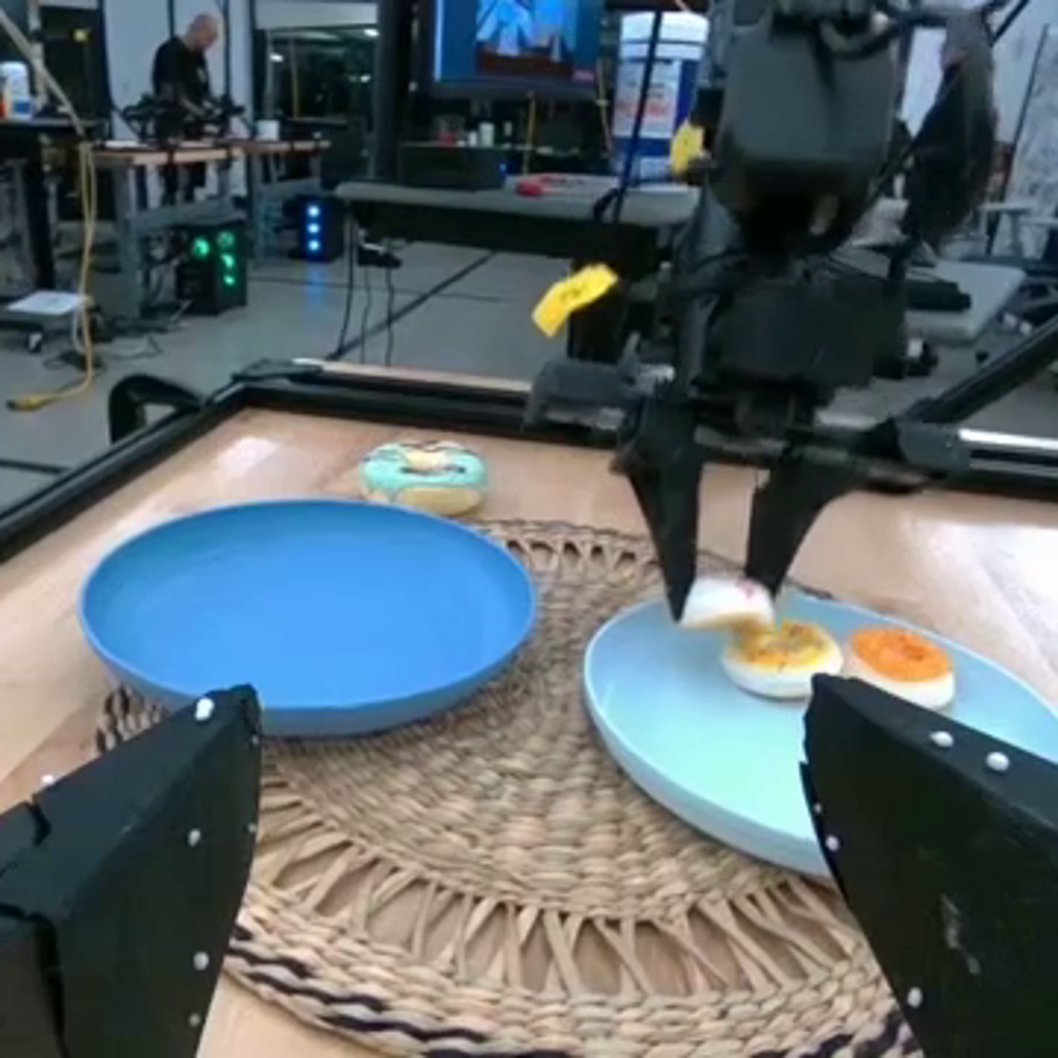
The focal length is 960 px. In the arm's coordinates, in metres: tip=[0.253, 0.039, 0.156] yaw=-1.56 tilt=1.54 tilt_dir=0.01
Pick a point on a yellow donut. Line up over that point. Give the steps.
Yellow donut: pixel (777, 653)
Spot straight below the gripper: below the image
Gap right in the image ≈ 0.139 m
Gap up in the image ≈ 0.261 m
Image right, in the arm's axes = (cos(yaw), sin(yaw)) = (cos(-1.56), sin(-1.56)) = (0.011, -1.000)
Image up, in the arm's axes = (-sin(yaw), cos(yaw)) = (1.000, 0.011)
Move = gap right × image right + gap up × image up = 0.139 × (0.011, -1.000) + 0.261 × (1.000, 0.011) = (0.263, -0.136) m
Goal = tip + move = (0.253, 0.039) + (0.263, -0.136) = (0.516, -0.097) m
Length of the move = √(0.263² + (-0.136)²) = 0.296 m
Lined up before moving (within 0.02 m)? 0.296 ≥ 0.02, so no
